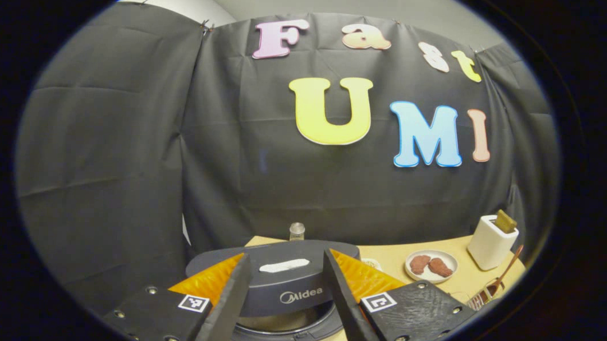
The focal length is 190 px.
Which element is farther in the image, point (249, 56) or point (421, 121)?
point (249, 56)

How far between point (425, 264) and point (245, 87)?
1.168 metres

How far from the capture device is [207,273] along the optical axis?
0.104m

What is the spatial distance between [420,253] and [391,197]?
31.5 centimetres

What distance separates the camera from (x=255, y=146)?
2.536ft

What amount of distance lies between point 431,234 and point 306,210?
0.689m

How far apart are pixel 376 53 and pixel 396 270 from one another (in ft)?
3.618

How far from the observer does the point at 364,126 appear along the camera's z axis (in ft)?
2.357

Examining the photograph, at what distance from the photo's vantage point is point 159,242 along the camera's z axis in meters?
0.619

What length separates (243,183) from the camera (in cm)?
78.3

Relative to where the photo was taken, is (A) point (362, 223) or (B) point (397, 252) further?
(A) point (362, 223)

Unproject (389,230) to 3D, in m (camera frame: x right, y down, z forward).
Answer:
(0.412, 0.322, 0.756)

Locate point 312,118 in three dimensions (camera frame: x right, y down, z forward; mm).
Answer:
(39, -247, 741)

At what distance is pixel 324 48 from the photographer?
745 mm

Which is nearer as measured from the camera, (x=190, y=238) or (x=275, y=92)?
(x=275, y=92)

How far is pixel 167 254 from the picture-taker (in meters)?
0.645

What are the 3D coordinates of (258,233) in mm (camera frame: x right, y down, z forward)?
(-212, 348, 813)

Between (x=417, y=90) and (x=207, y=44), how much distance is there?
4.117ft

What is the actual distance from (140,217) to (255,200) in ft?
1.844

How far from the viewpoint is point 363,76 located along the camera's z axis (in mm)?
722

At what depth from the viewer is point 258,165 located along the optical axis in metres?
0.774
